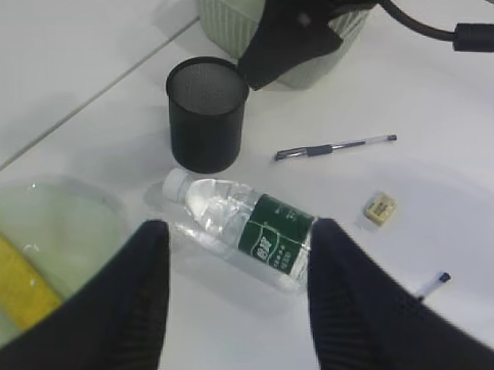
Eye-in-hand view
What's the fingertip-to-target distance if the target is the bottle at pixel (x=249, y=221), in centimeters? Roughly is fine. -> about 35cm
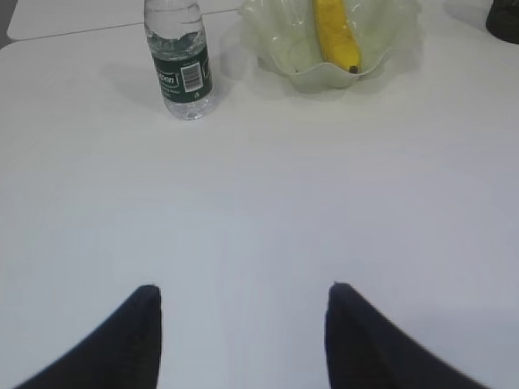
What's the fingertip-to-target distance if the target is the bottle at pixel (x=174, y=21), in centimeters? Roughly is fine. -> about 37cm
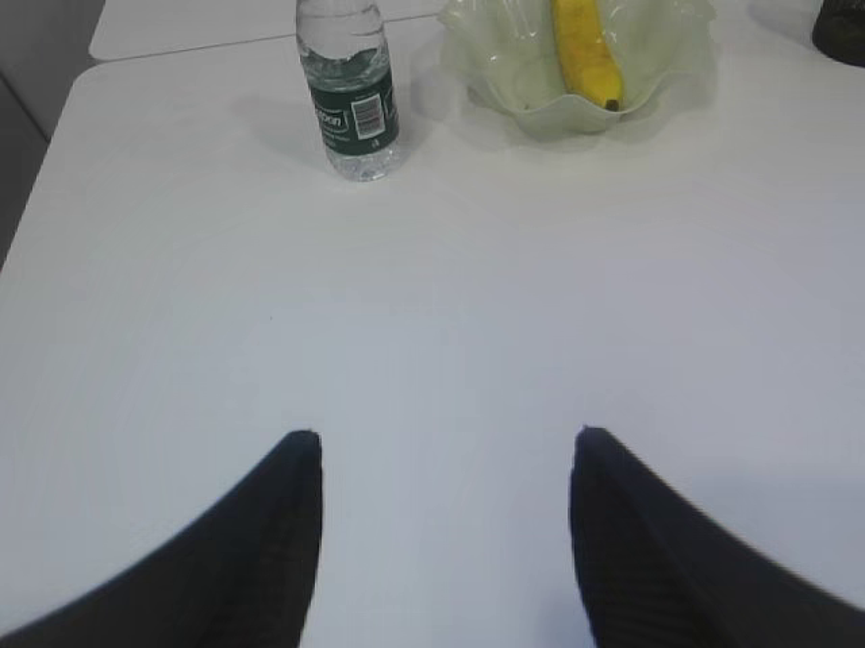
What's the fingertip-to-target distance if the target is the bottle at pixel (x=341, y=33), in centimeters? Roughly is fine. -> about 37cm
